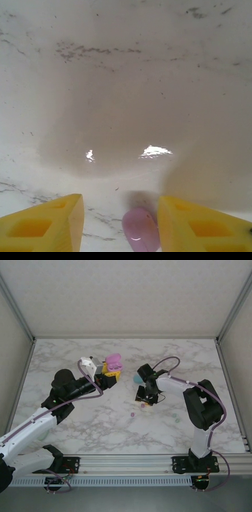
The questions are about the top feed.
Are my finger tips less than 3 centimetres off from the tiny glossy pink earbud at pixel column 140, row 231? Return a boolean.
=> True
